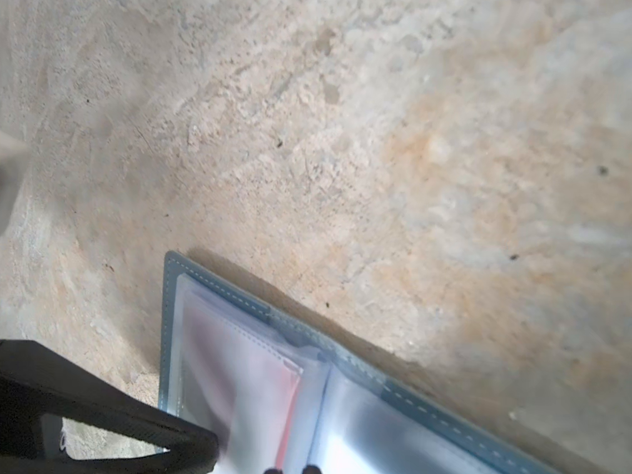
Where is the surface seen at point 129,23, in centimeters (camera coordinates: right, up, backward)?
(-8.2, 8.6, -16.5)

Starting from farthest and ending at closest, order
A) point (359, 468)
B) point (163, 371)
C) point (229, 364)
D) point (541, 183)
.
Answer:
point (163, 371), point (229, 364), point (359, 468), point (541, 183)

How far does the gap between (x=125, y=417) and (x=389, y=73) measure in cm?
12.6

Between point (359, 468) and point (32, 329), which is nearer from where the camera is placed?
point (359, 468)

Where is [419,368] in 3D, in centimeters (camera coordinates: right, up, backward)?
(2.7, -3.4, -10.1)

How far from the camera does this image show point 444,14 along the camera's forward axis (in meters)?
0.09

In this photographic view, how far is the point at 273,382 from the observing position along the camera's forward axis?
11.7 centimetres

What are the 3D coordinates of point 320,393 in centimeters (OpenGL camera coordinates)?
(0.1, -4.5, -11.1)

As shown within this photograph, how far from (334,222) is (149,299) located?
11.1 centimetres

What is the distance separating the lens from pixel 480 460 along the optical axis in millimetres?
87

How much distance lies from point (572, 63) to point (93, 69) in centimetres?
19.7

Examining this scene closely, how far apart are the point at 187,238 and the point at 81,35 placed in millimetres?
121

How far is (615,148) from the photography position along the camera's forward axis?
0.08 metres

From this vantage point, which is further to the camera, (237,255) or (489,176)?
(237,255)

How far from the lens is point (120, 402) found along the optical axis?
0.12 meters

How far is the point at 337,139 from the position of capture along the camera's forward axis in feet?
0.36

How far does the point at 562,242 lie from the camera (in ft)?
0.27

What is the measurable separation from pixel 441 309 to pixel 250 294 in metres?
0.06

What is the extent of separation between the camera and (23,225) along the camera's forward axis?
0.870 ft

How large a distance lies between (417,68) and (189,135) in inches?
3.54

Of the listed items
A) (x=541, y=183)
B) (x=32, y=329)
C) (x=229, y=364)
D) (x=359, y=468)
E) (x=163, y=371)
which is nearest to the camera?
(x=541, y=183)

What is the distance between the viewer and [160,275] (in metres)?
0.17

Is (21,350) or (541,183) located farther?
(21,350)
